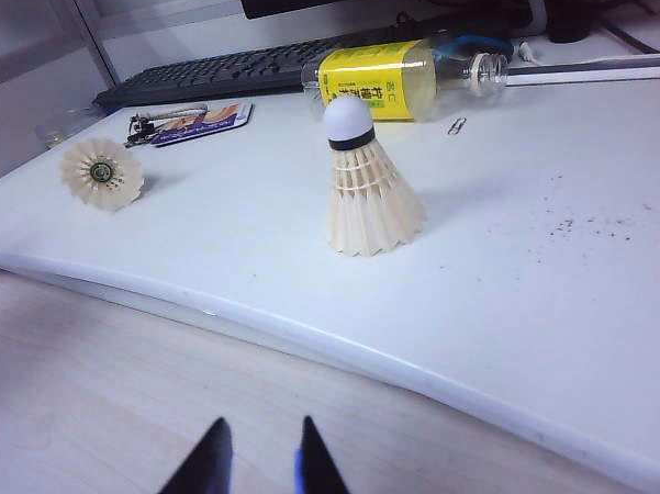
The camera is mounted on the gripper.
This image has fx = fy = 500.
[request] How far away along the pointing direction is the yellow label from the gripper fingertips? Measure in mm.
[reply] roughly 357 millimeters
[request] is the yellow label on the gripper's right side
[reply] yep
